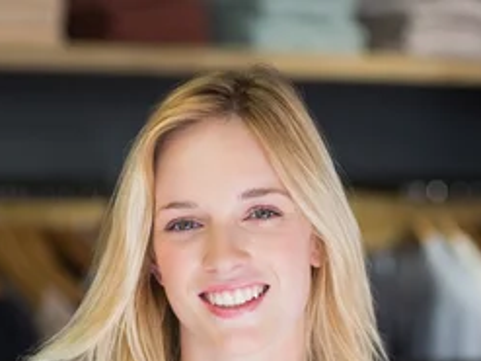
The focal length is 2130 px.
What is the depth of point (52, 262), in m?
4.820
